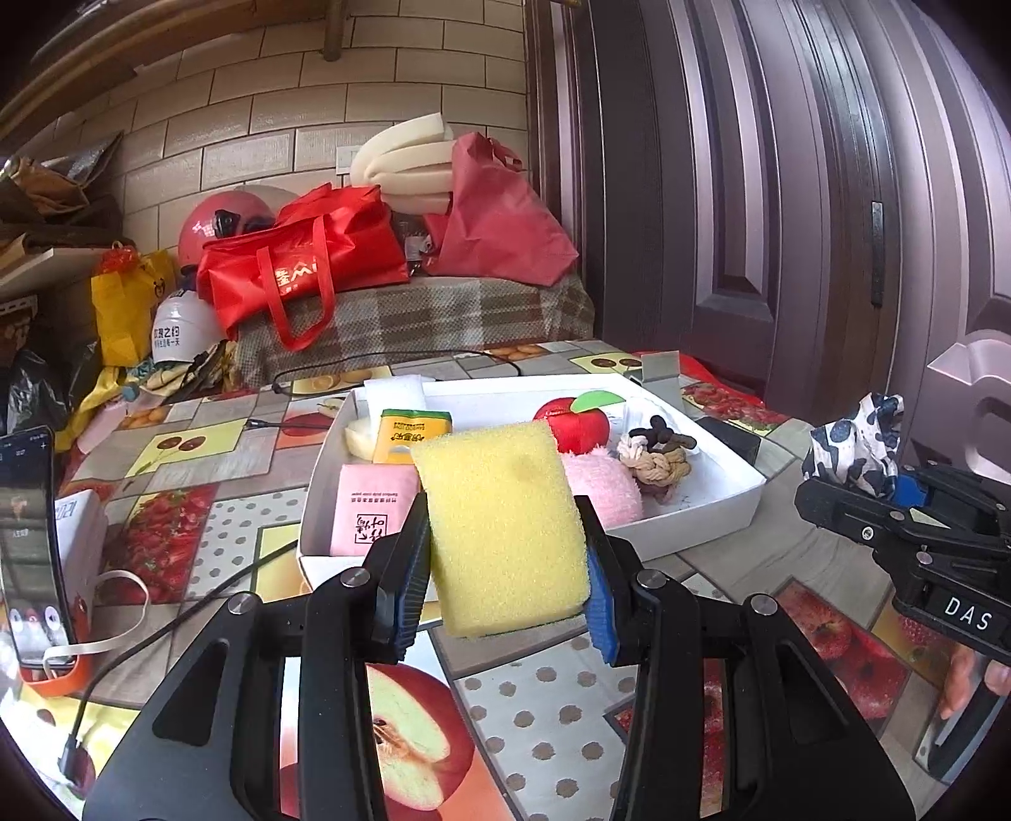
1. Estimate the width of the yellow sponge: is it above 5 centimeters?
Nope
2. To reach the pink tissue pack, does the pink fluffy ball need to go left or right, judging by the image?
Left
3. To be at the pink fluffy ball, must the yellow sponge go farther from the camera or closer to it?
Farther
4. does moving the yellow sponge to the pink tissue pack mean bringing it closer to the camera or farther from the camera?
Farther
